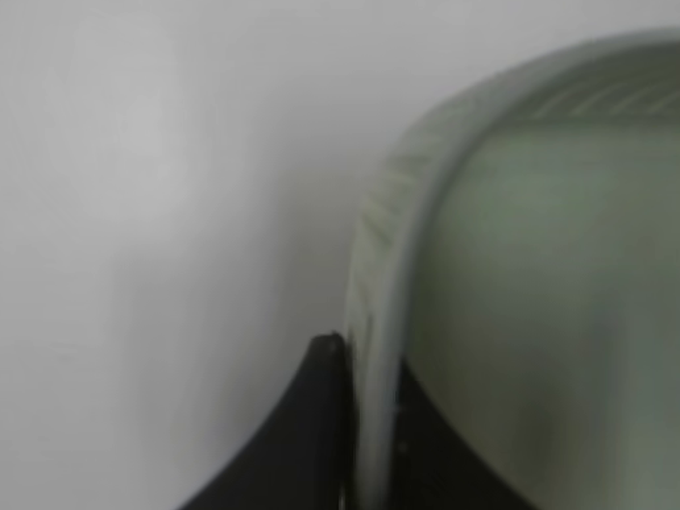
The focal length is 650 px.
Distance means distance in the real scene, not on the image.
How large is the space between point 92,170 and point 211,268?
51 millimetres

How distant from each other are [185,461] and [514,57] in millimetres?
190

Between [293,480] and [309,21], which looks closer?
[293,480]

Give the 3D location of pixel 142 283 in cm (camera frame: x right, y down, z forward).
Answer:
(-6.8, 1.0, 22.5)

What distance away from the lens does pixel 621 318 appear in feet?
0.637

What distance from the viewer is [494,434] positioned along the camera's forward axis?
19.2 centimetres

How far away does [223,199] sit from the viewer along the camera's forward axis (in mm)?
226

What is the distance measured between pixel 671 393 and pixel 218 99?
17.1 centimetres

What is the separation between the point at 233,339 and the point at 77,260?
6.0 centimetres

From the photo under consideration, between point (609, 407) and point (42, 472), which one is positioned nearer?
point (609, 407)

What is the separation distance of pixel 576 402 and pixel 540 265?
0.042m

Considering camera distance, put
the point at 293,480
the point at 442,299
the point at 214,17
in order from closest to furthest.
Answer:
the point at 293,480 → the point at 442,299 → the point at 214,17

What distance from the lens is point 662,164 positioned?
0.625 feet

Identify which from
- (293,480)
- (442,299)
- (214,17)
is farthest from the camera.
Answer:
(214,17)

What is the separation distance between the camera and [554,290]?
190mm

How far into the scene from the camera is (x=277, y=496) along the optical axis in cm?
7.3

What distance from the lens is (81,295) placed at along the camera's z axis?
221mm

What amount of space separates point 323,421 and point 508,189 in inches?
4.53

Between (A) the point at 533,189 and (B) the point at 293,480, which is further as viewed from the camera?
(A) the point at 533,189

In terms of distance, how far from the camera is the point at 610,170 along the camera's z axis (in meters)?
0.188

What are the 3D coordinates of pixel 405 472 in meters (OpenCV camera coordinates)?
(0.008, 0.025, 0.078)

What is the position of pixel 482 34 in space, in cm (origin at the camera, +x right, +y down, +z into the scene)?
(5.3, -8.1, 23.5)

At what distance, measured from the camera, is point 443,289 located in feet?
0.606
